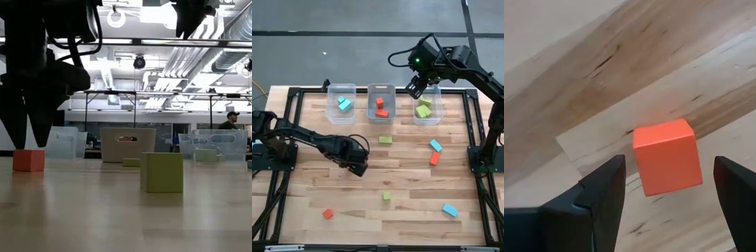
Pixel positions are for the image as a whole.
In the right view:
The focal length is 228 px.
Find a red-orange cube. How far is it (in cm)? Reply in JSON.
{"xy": [666, 155], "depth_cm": 10.9}
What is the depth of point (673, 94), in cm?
12.8
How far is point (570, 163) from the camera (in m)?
0.133
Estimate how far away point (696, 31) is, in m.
0.120
